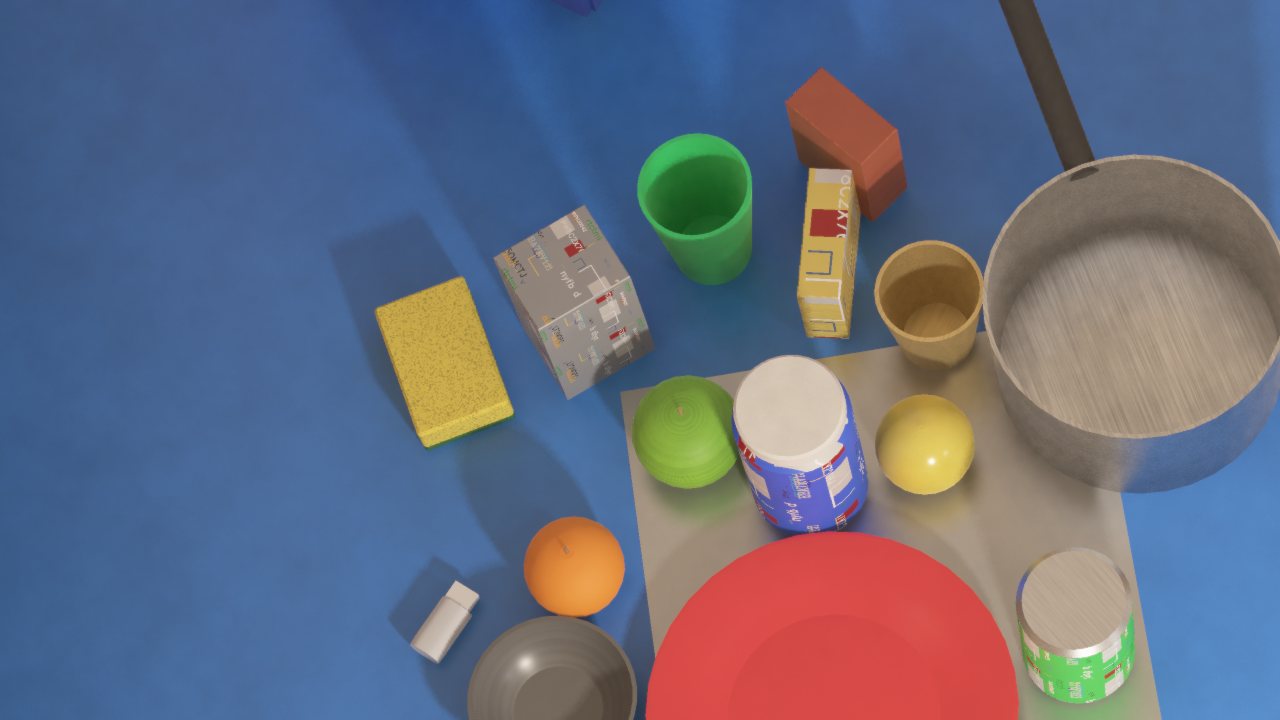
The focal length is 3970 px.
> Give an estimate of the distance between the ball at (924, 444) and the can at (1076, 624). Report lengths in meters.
0.18
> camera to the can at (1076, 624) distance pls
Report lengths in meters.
2.52
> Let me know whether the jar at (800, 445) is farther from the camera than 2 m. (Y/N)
Y.
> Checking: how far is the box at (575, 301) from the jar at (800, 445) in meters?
0.19
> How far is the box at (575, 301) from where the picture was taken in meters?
2.62
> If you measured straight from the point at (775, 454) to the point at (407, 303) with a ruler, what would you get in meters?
0.34
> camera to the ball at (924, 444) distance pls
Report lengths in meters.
2.63
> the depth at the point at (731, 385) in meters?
2.73
